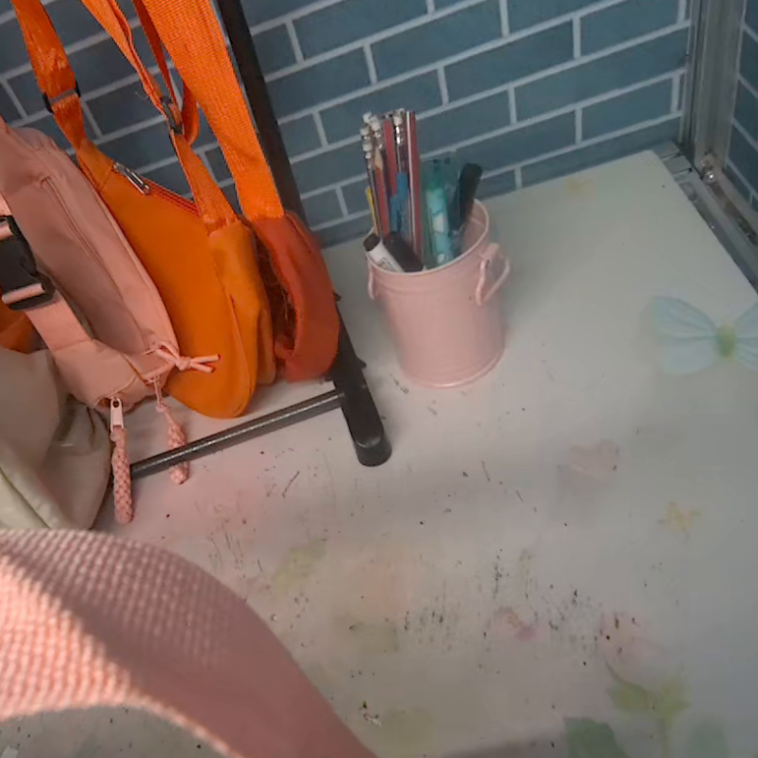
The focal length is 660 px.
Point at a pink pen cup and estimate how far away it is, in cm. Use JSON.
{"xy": [440, 306], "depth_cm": 50.2}
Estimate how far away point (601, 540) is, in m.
0.431
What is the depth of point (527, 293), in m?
0.588
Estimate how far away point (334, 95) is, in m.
0.669
